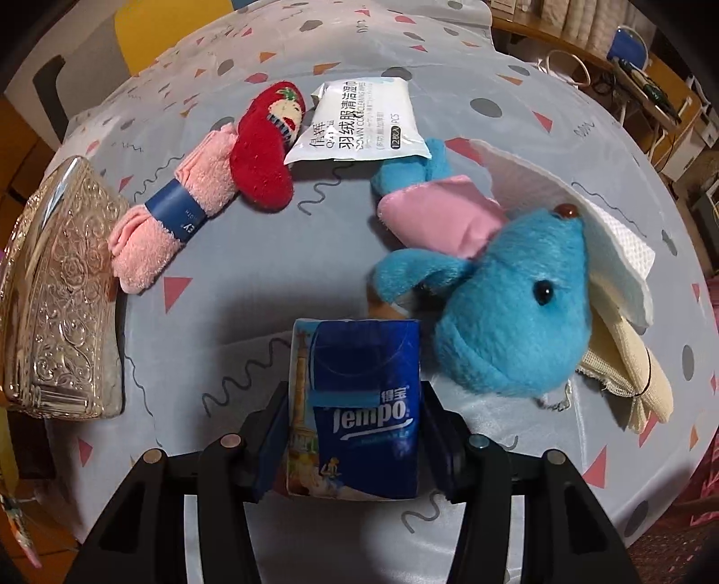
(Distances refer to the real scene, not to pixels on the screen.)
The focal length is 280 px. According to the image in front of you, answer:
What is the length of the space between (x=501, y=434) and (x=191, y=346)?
17.5 cm

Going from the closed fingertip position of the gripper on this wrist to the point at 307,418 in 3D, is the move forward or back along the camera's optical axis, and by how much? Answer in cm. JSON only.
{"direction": "back", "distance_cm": 3.9}

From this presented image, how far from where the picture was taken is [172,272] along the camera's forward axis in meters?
0.156

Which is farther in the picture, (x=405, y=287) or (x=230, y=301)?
(x=230, y=301)

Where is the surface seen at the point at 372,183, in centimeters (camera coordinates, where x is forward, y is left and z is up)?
(15.2, -1.1, 7.8)

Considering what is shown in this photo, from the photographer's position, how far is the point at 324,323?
100 mm

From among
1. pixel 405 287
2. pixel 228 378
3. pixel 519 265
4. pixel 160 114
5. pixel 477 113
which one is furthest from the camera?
pixel 160 114

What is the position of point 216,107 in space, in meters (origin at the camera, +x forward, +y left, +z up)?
(0.213, 0.153, 0.229)

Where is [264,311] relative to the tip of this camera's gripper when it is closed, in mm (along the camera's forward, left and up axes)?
(12, 49, 37)

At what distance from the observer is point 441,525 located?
0.333ft

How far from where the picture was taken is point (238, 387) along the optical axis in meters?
0.131

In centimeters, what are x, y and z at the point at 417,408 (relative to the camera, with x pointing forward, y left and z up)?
(9.1, -2.2, -3.4)

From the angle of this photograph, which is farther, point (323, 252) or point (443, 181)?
point (323, 252)

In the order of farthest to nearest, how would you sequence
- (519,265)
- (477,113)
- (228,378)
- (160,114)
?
1. (160,114)
2. (477,113)
3. (228,378)
4. (519,265)

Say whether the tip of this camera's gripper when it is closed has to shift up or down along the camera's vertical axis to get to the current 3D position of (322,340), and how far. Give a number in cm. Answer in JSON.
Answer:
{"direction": "up", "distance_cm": 2.6}

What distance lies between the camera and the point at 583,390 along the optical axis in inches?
4.41

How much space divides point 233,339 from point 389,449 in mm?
99

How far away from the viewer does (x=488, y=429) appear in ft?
0.373

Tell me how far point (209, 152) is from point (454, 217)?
0.502 ft

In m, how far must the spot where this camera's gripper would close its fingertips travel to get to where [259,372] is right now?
0.050

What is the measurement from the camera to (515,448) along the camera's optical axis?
109 millimetres

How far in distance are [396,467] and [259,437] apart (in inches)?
1.83

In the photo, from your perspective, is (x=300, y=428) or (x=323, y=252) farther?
(x=323, y=252)

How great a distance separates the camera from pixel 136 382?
13.7 centimetres

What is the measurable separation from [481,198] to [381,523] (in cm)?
16.7

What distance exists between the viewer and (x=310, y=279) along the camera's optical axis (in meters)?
0.144
